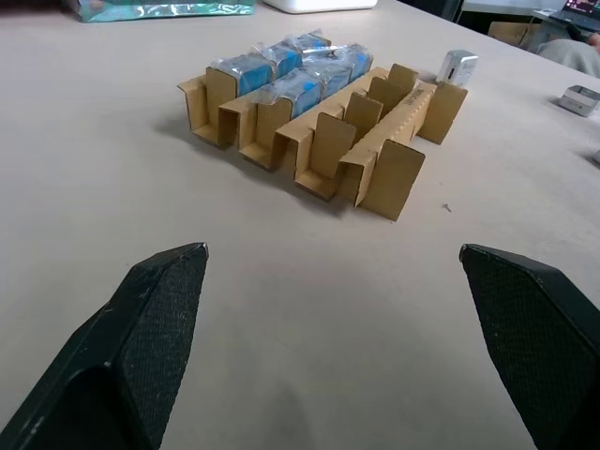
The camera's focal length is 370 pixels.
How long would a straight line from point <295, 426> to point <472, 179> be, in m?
0.23
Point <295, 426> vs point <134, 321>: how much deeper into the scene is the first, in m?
0.06
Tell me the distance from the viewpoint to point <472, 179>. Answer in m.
0.28
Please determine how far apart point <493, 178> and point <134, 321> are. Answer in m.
0.29
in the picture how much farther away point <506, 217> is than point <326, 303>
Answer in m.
0.08
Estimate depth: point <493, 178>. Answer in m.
0.29
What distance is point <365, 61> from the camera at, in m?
0.32
